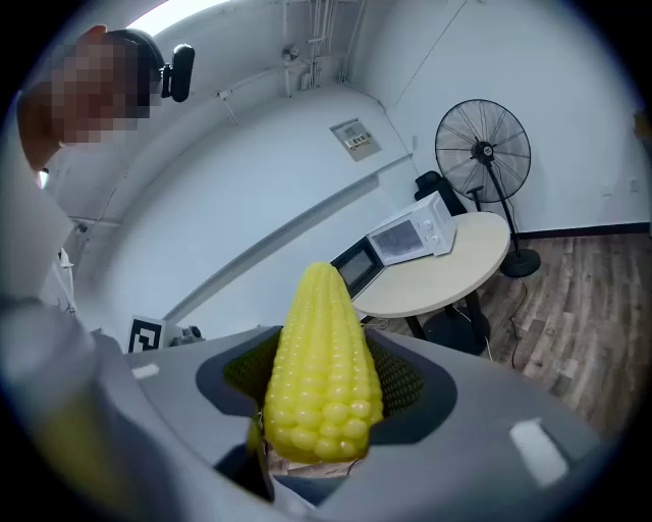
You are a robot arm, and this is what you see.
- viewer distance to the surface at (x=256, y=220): 1.47 meters
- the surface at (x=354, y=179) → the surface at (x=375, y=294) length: 1.33 meters
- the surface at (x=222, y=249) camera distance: 1.43 meters
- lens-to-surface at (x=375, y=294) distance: 0.75 meters
